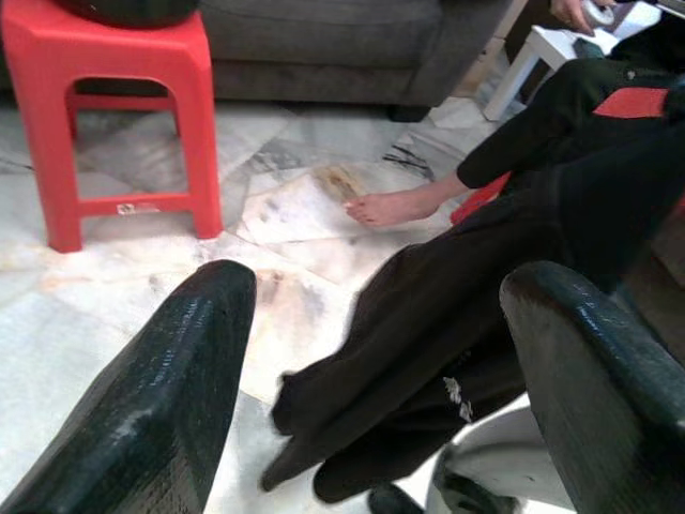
estimated depth of the spot at pixel x=56, y=189: 73.6 cm
estimated depth of the spot at pixel x=187, y=361: 6.2 cm
estimated depth of the spot at pixel x=253, y=179: 112.4 cm
estimated depth of the spot at pixel x=580, y=316: 7.3 cm
estimated depth of the spot at pixel x=202, y=423: 6.9 cm
